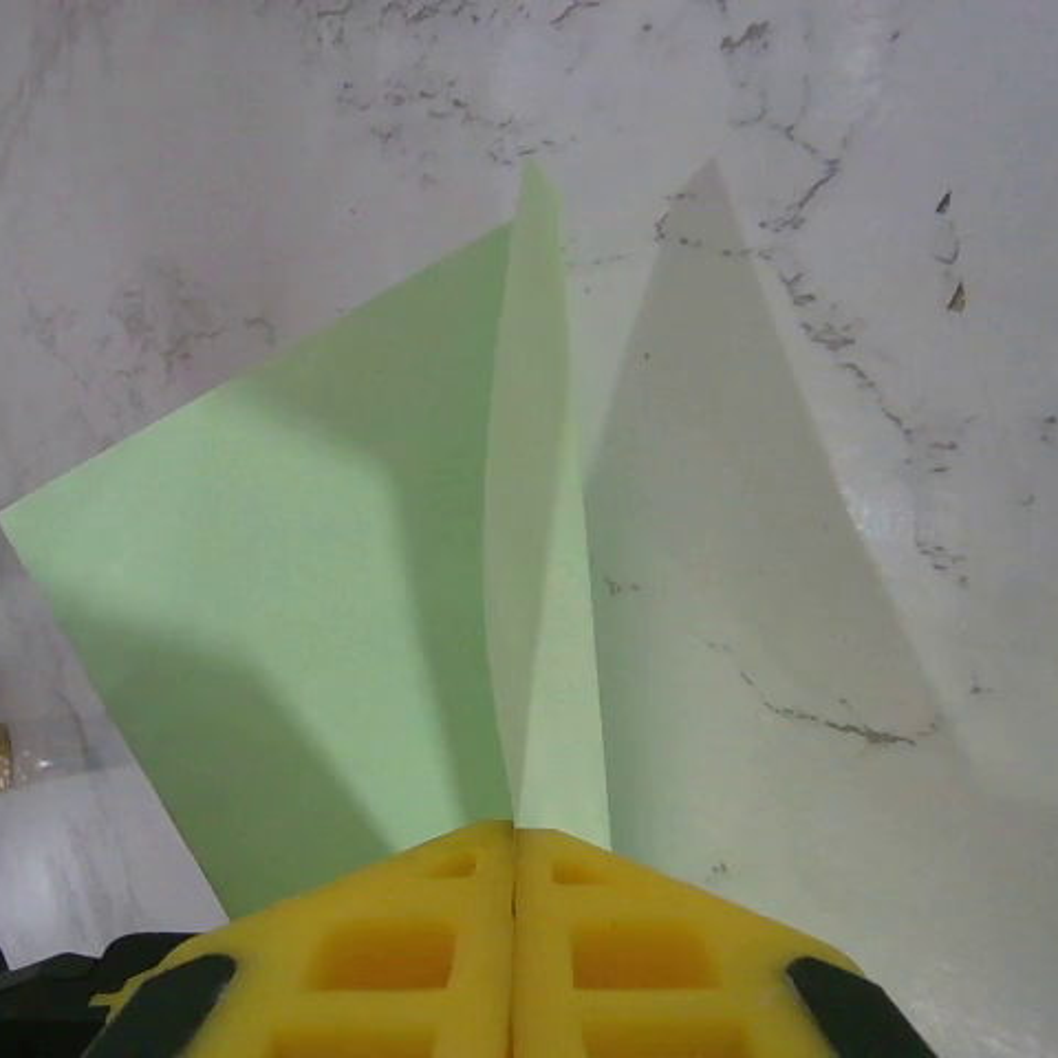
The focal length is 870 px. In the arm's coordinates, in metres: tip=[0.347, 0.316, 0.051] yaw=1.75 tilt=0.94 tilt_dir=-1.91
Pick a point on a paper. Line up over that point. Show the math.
Paper: at (258, 574)
Spot straight below the gripper: (726, 800)
Gap right in the image ≈ -0.062 m
Gap up in the image ≈ 0.029 m
Image right, in the arm's axes = (cos(yaw), sin(yaw)) = (cos(1.75), sin(1.75)) = (-0.178, 0.984)
Image up, in the arm's axes = (-sin(yaw), cos(yaw)) = (-0.984, -0.178)
Move = gap right * image right + gap up * image up = -0.062 * (-0.178, 0.984) + 0.029 * (-0.984, -0.178) = (-0.018, -0.066) m
Target = tip + move = (0.347, 0.316) + (-0.018, -0.066) = (0.329, 0.250) m
Distance to move = sqrt((-0.018)^2 + (-0.066)^2) = 0.068 m
Lined up before the move (within 0.02 m)? 0.068 >= 0.02, so no
